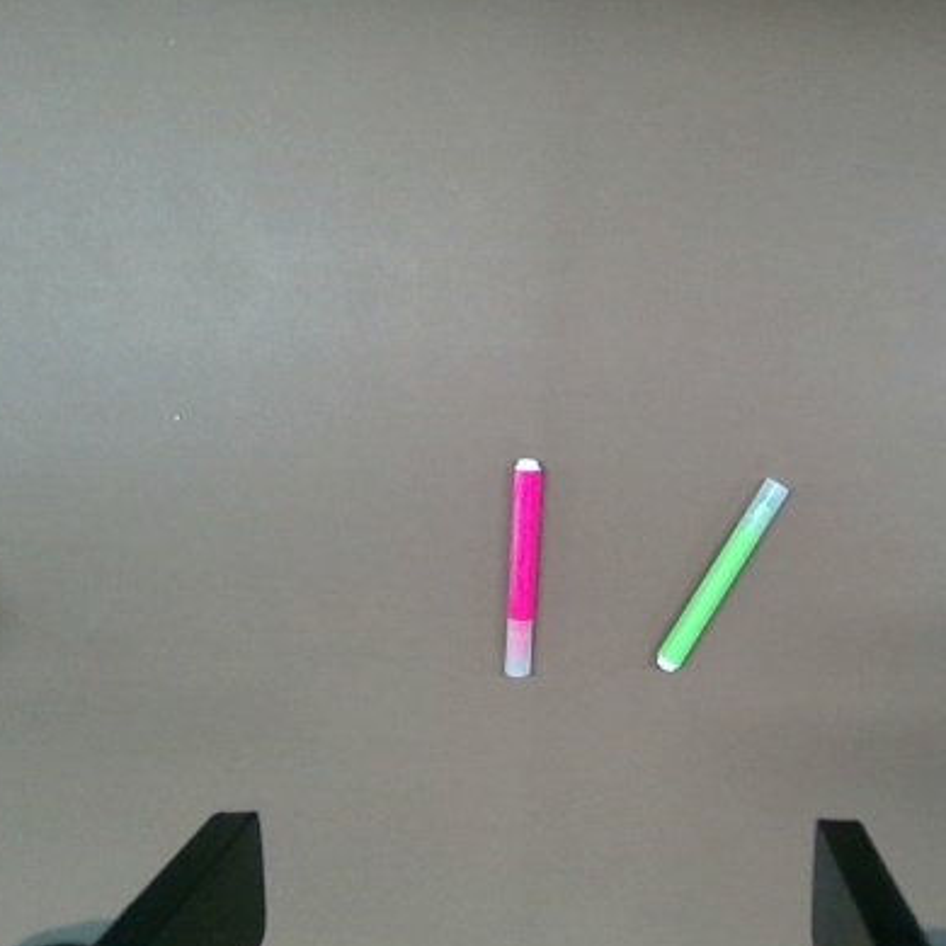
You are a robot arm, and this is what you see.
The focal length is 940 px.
To swap the green pen at pixel (741, 544) and the pink pen at pixel (525, 474), which way should someone at the camera slide the pink pen at pixel (525, 474), left or right? Return JSON.
Answer: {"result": "right"}
In the camera view, is neither 'the gripper is right of the green pen at pixel (741, 544)' nor 'the green pen at pixel (741, 544) is left of the gripper' false? Return JSON.
Answer: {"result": "no"}
